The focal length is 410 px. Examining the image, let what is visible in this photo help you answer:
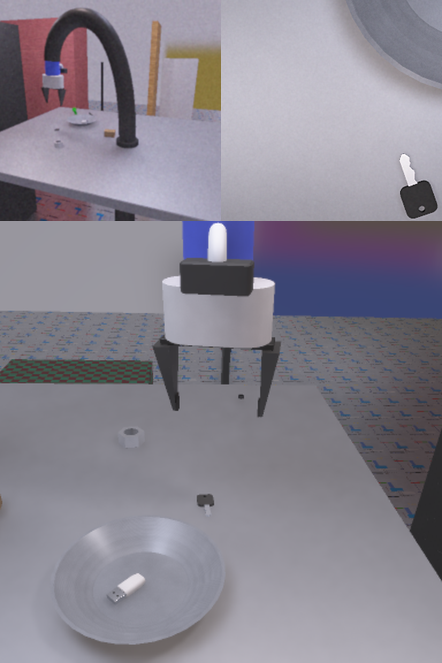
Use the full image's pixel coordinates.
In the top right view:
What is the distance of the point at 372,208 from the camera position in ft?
0.84

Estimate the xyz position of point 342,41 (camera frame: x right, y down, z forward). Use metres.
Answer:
(0.007, -0.043, 0.252)

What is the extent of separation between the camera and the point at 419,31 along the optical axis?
238mm

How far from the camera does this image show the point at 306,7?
0.833 ft

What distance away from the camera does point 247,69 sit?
0.857 feet

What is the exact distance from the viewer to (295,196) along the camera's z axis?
0.26 meters

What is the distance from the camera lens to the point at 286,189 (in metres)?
0.26

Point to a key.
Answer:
(416, 193)

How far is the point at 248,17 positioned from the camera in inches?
10.21

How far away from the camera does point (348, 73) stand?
0.25 m
